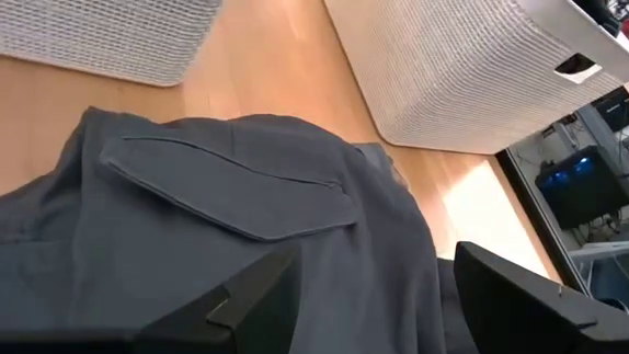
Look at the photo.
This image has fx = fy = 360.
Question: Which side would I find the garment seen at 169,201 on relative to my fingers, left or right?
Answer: left

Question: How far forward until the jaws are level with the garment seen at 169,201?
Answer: roughly 6.2 cm

